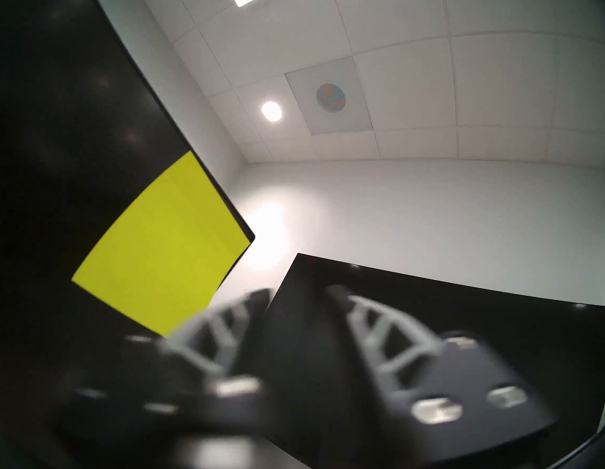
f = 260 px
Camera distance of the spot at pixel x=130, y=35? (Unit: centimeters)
185

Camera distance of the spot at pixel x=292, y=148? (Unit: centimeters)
261

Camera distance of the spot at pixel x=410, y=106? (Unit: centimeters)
170

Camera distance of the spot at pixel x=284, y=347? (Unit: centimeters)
130

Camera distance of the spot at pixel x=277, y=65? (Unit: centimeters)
192

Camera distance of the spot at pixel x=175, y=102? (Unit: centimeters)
234

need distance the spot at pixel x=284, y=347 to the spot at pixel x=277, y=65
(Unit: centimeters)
203

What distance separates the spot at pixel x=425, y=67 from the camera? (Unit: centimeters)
145

